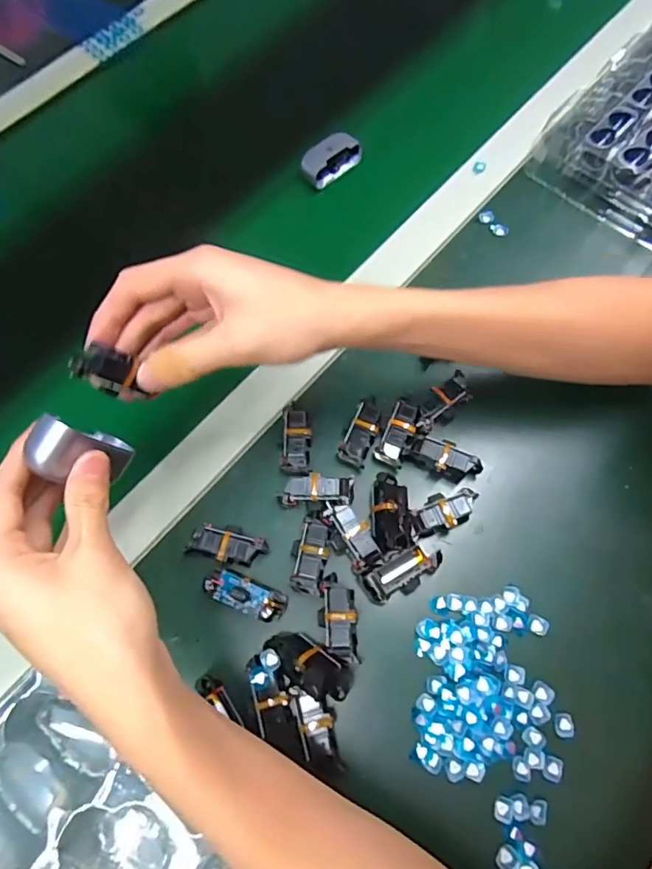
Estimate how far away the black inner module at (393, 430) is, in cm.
37.7
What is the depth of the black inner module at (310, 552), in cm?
34.9
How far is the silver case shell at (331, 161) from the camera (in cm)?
48.3
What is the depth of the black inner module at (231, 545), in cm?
35.5
